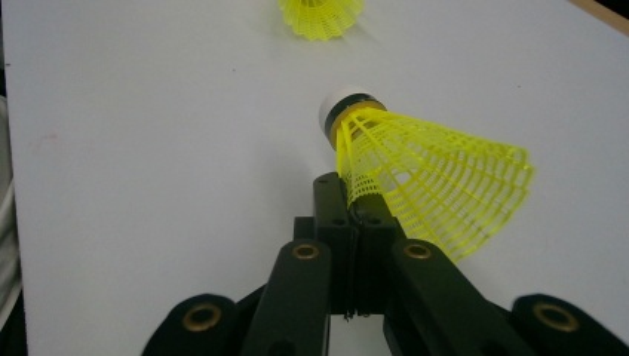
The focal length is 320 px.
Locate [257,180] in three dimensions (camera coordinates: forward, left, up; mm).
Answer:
(173, 30, -1)

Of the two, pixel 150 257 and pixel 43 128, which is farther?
pixel 43 128

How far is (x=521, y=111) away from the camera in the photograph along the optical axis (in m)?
0.231

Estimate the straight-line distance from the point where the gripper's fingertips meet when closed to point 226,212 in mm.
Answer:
72

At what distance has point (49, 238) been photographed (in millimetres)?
144

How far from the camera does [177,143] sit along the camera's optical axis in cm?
18.1

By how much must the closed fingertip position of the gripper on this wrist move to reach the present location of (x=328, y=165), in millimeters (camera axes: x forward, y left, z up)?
(73, 0, 16)

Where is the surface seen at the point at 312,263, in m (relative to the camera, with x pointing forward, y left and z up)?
(0.069, 0.000, -0.018)

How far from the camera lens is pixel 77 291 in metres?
0.133

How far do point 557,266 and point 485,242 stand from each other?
1.49 inches

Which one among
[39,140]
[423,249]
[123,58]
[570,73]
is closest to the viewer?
[423,249]

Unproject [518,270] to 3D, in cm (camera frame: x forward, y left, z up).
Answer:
(16.1, -10.3, -4.6)

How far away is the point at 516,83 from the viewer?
0.249m

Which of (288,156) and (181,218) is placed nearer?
(181,218)

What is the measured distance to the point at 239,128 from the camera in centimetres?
19.2

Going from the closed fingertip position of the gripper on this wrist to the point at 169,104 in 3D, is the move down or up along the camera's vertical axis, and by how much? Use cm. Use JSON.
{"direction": "up", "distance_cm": 5.4}

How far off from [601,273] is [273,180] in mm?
178

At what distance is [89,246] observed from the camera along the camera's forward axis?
0.144 m

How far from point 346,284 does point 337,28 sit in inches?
8.89

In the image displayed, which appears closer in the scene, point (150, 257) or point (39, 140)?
point (150, 257)

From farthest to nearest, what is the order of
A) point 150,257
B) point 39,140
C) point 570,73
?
point 570,73 > point 39,140 > point 150,257

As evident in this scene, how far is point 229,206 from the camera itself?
0.163 metres

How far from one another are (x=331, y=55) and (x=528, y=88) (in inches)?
6.10

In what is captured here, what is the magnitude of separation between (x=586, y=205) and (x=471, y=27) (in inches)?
7.24

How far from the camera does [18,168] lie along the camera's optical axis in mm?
161

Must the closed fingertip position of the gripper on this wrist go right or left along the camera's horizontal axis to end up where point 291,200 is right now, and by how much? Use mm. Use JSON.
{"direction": "left", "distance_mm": 20}
